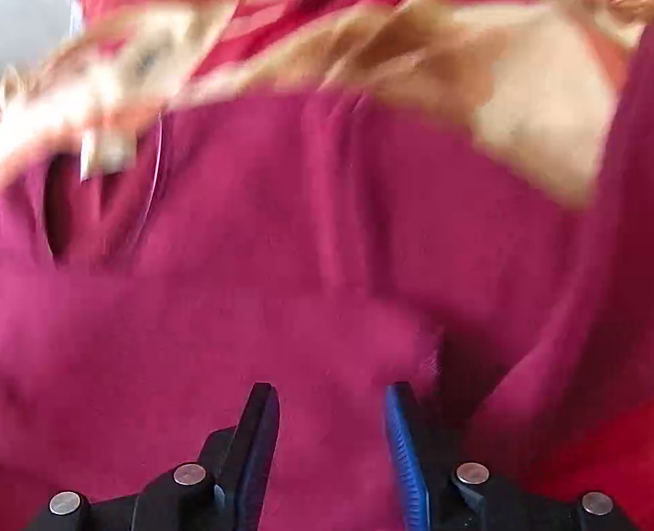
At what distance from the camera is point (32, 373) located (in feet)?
0.595

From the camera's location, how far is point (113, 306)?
183 mm

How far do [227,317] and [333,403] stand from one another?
57 mm

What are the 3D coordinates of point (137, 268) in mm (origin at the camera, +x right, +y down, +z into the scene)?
(-93, 1, 193)

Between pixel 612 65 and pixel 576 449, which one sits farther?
pixel 612 65

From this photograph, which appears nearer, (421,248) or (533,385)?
(533,385)

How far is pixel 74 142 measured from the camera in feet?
0.869

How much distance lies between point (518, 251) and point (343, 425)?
8.8 centimetres

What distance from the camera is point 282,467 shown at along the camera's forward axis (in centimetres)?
13.2

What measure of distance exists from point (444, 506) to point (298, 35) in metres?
0.249

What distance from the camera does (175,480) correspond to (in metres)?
0.072

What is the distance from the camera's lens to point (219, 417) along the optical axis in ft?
0.488

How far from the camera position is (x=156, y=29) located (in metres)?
0.363

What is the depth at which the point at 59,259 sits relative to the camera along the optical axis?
8.60 inches

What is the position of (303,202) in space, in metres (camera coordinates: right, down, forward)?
(-0.010, -0.026, 0.169)

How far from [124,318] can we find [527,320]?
17.0 cm

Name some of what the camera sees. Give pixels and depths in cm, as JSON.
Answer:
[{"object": "sweater", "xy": [264, 266], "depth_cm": 17.1}]

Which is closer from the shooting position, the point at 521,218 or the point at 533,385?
the point at 533,385
